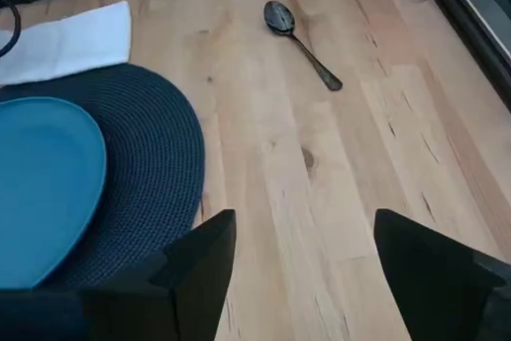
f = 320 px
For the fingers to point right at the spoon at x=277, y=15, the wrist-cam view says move up.
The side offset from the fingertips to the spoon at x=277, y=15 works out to 6mm to the left.
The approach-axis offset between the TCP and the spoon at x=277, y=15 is 381mm.
